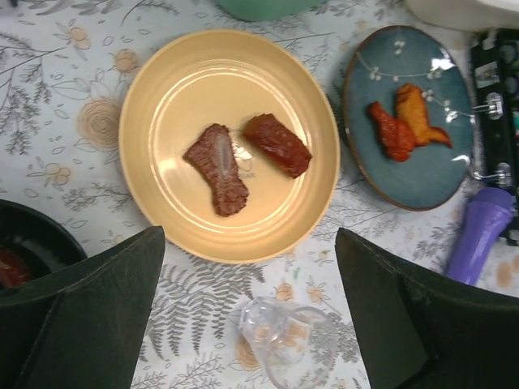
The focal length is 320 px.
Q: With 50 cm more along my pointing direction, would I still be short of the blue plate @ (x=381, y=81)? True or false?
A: false
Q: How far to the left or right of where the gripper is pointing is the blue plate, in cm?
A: 14.7 cm right
